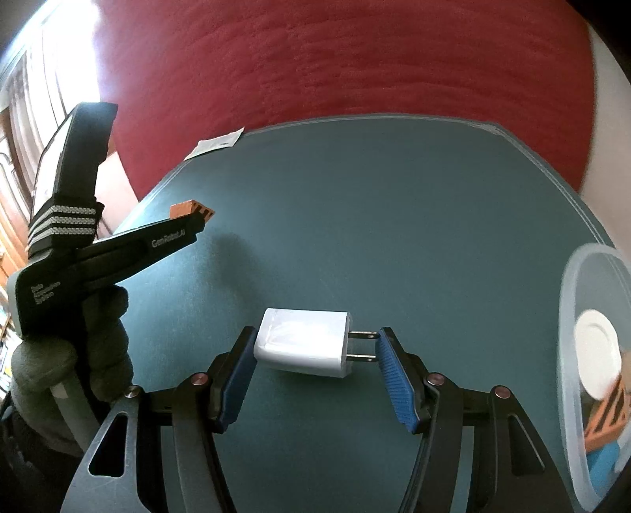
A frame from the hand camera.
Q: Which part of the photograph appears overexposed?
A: The upper left corner appears overexposed by bright light.
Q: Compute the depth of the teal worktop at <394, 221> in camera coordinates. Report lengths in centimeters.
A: Depth: 20.5 cm.
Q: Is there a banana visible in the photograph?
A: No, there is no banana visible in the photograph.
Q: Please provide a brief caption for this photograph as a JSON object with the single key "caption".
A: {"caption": "A white plug-in power adapter between the jaws of a black gripper above a dark teal surface"}
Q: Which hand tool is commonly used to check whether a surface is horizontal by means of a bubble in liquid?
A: A spirit level
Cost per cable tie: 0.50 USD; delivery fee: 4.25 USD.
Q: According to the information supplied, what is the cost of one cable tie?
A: The cost of one cable tie is 0.50 USD.
